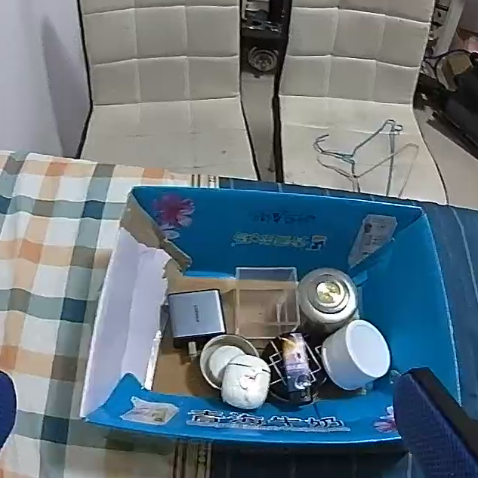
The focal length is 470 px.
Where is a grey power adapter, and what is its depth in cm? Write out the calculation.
Location: (195, 313)
Edge pixels: (192, 292), (201, 347)
Apparent span = √((201 − 192)² + (347 − 292)²) = 56 px
Actual span ≈ 6.0 cm
Depth = focal length × actual span ÷ apparent span = 470 × 6.0 ÷ 56 = 50.4 cm
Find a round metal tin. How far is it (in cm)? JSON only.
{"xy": [325, 297], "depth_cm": 47.5}
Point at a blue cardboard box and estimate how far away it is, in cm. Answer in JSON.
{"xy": [260, 424], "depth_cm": 39.9}
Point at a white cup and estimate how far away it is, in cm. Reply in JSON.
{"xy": [356, 354], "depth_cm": 43.0}
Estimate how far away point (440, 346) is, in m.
0.401
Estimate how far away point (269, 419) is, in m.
0.415
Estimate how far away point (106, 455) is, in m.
0.436
